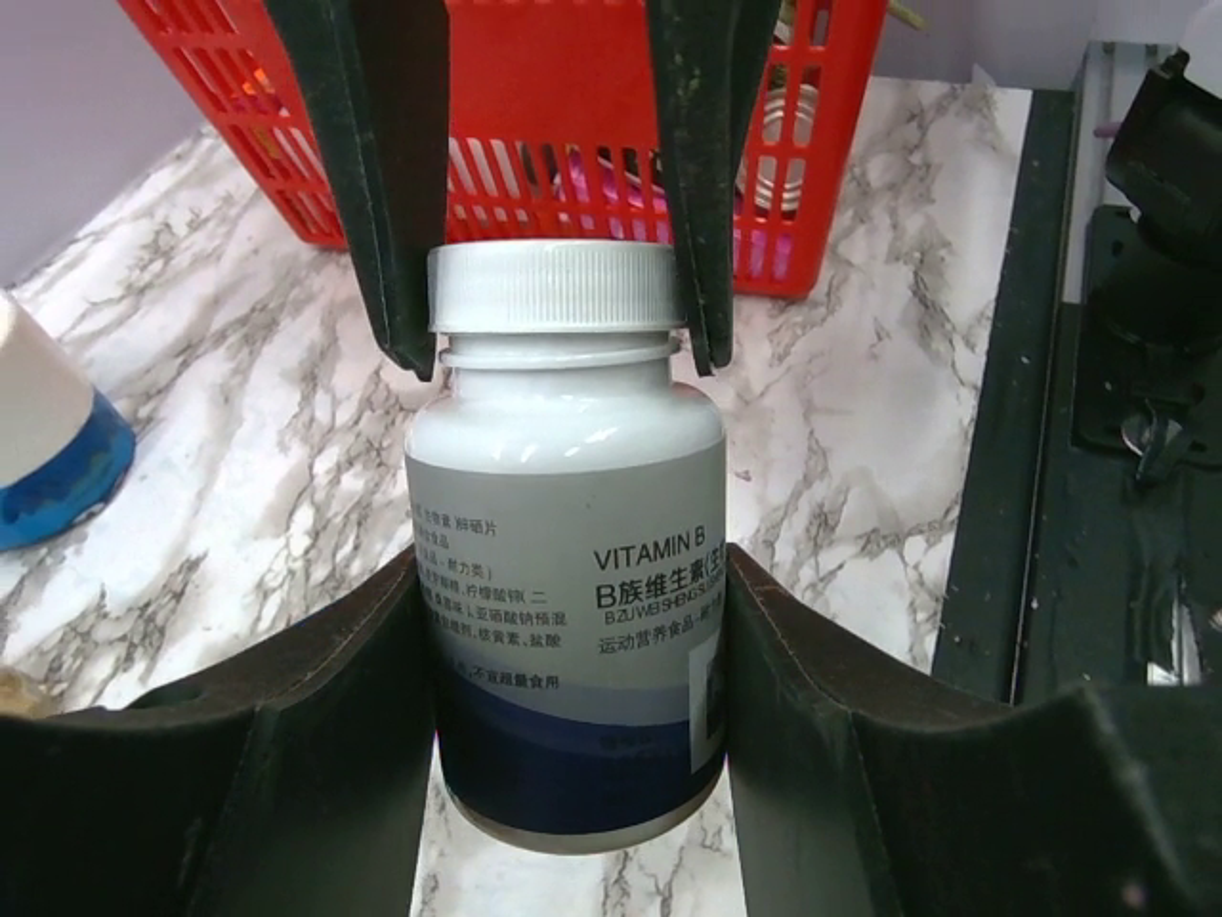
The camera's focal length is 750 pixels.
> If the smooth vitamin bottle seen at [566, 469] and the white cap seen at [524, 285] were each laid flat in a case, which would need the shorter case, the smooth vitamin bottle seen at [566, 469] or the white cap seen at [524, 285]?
the white cap
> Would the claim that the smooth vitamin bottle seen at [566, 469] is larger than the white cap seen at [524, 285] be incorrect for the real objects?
no
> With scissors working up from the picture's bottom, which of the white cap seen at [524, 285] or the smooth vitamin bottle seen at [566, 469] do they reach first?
the smooth vitamin bottle
